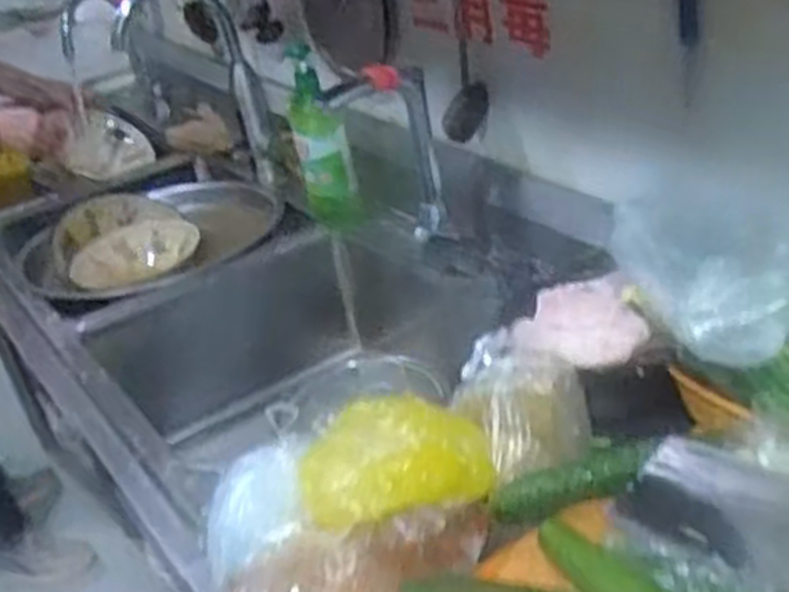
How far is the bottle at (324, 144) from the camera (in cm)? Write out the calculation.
Opposite edges: (296, 42), (340, 225)
Real span: about 29.0 cm
Span in the image = sqrt((340 - 296)^2 + (225 - 42)^2) = 188 px
Focal length: about 1000 px
Depth = focal length * real span / span in the image = 1000 * 29.0 / 188 = 154.3 cm
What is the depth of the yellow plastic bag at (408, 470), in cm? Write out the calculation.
Opposite edges: (297, 484), (490, 440)
Real span: about 17.0 cm
Span in the image = sqrt((490 - 297)^2 + (484 - 440)^2) = 198 px
Depth = focal length * real span / span in the image = 1000 * 17.0 / 198 = 85.9 cm
